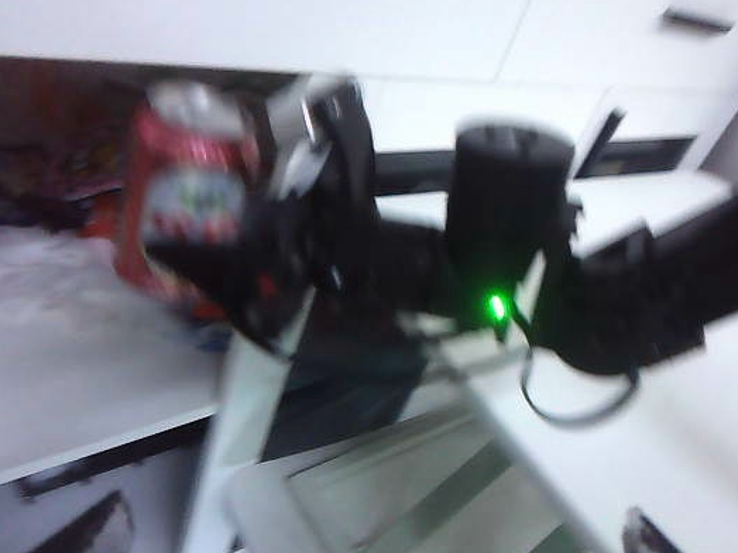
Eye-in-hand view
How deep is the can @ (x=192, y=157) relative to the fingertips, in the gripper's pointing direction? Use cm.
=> 24.2
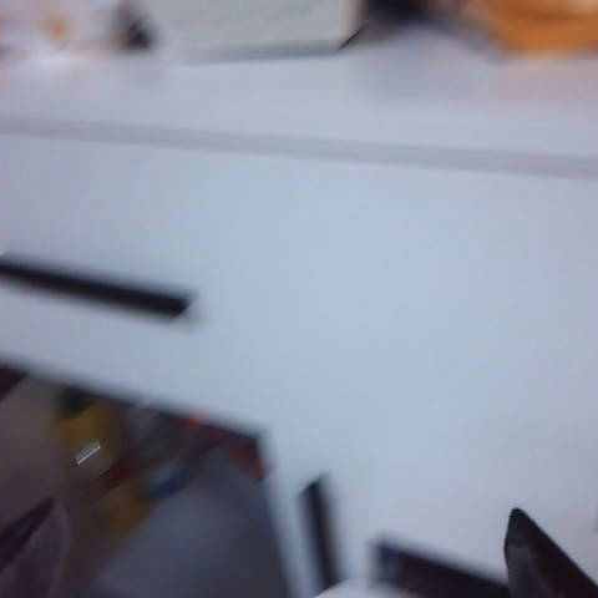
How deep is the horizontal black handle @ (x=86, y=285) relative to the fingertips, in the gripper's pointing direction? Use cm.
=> 21.4
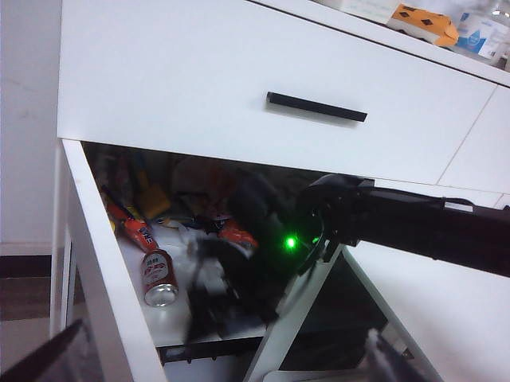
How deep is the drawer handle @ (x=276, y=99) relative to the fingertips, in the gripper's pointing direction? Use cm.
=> 37.5
